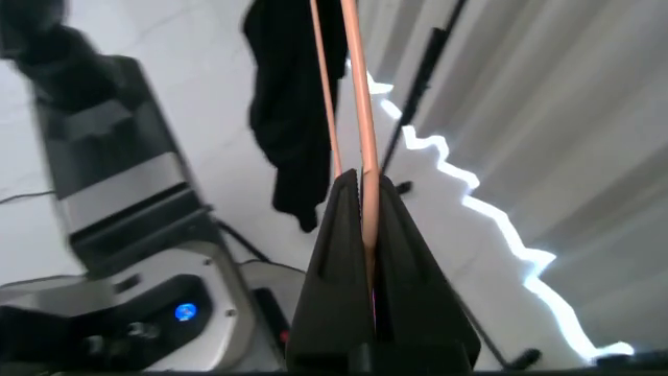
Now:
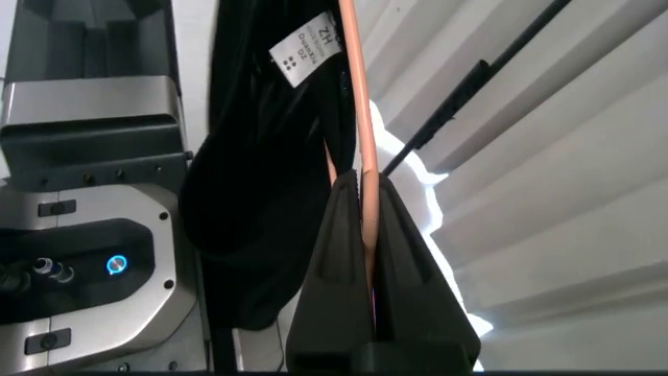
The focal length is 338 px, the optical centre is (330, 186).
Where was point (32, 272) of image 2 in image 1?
[128, 336]
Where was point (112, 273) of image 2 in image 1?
[184, 318]
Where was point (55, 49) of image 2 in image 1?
[82, 162]
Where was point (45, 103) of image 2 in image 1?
[90, 207]
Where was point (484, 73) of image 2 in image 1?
[441, 38]
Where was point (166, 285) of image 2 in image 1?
[228, 314]
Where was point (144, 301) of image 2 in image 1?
[215, 331]
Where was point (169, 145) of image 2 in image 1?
[190, 205]
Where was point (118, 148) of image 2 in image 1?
[155, 222]
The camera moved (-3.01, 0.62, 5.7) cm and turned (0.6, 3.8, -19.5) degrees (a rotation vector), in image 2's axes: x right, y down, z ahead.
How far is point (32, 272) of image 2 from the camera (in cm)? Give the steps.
In image 1: (128, 336)
Lens distortion: small
With the camera's turn undone = (128, 336) rotated by (-0.6, -3.8, 19.5) degrees = (54, 263)
Parallax in x = 54 - 32 = 22 px
Pixels from centre = 54 - 330 = -276 px
Depth = (focal length * move right - pixels from centre * move ahead) / parallax = (338 * (-3.01) - (-276) * 5.7) / 22 = (-1017.38 - (-1573.2)) / 22 = 555.82 / 22 = 25.3 cm
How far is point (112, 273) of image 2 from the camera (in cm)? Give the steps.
In image 1: (184, 318)
Lens distortion: small
With the camera's turn undone = (184, 318) rotated by (-0.6, -3.8, 19.5) degrees = (118, 264)
Parallax in y = 264 - 273 = -9 px, too small to triangulate
Depth ~ 27.4 cm
